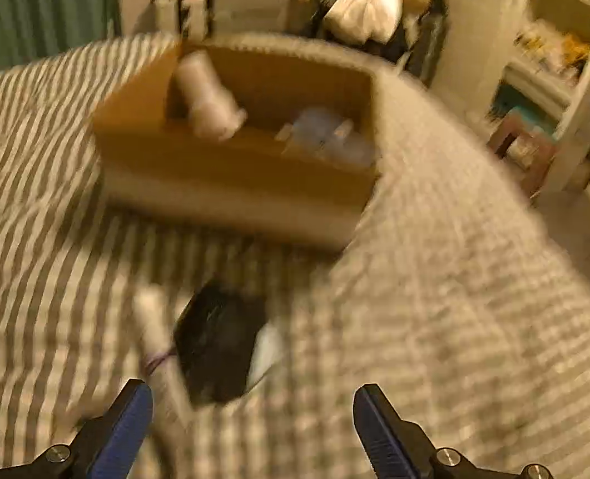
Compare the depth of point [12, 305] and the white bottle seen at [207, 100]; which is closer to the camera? point [12, 305]
